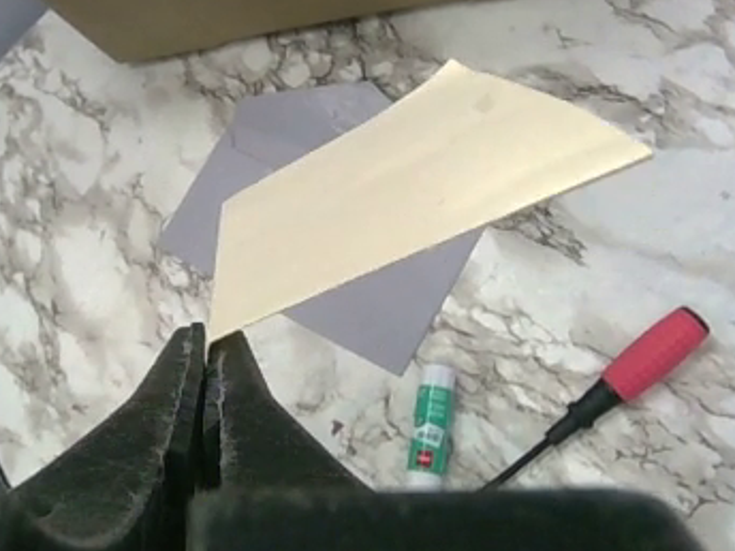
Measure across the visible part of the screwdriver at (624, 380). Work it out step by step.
Actual span ≈ 12.4 cm
Opposite edges: (514, 477), (697, 317)
Span in the image = √((697 - 514)² + (477 - 317)²) = 243 px
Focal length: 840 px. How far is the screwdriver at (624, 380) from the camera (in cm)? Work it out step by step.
Depth = focal length · actual span / span in the image = 840 · 12.4 / 243 = 42.9 cm
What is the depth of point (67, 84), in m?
0.757
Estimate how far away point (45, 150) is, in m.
0.733
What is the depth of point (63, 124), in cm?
73.7
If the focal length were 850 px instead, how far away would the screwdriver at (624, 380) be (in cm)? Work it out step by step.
Depth = focal length · actual span / span in the image = 850 · 12.4 / 243 = 43.4 cm
